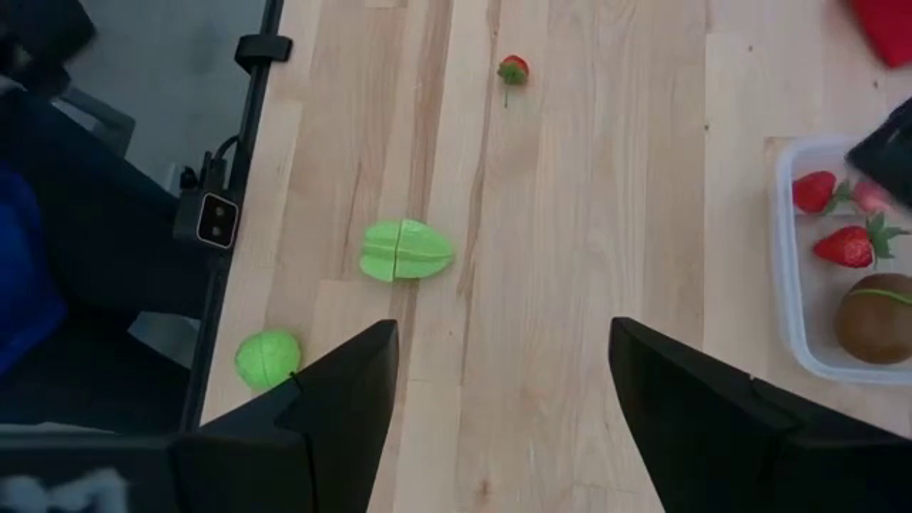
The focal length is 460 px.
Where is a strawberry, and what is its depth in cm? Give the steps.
Pixel: (852, 248)
Endpoints: (854, 225), (869, 264)
Size in pixels = √((869 - 854)² + (264 - 225)²) = 42 px
Actual size ≈ 3.0 cm
Depth = focal length × actual size / size in pixels = 460 × 3.0 / 42 = 32.9 cm
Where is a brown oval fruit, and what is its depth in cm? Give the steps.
Pixel: (875, 307)
Endpoints: (873, 275), (873, 362)
Size in pixels = 362 - 275 = 87 px
Actual size ≈ 6.0 cm
Depth = focal length × actual size / size in pixels = 460 × 6.0 / 87 = 31.7 cm
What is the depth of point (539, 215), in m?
0.401
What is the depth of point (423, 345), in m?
0.394
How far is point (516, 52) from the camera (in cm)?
43.4
